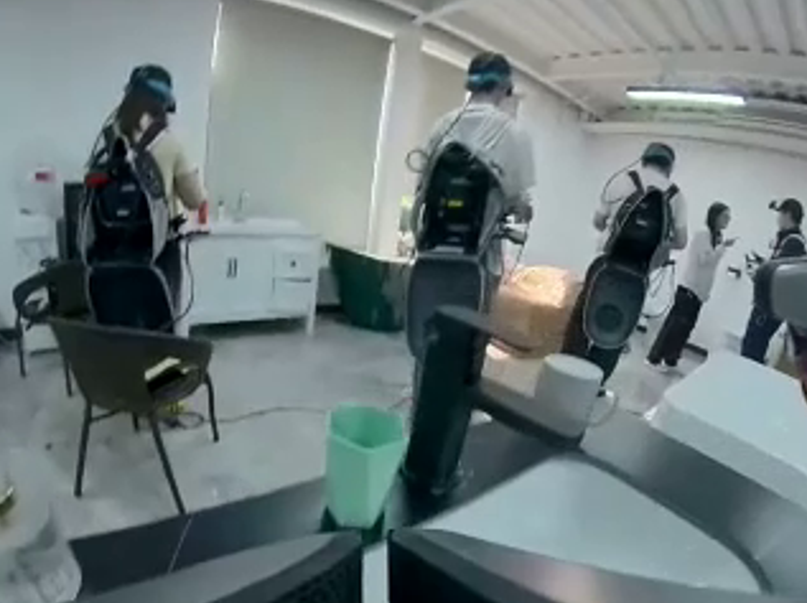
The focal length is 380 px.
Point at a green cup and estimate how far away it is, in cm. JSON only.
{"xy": [362, 466], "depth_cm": 28.6}
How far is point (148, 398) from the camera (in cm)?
109.0
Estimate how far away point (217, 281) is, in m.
2.391
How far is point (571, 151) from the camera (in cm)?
432.2
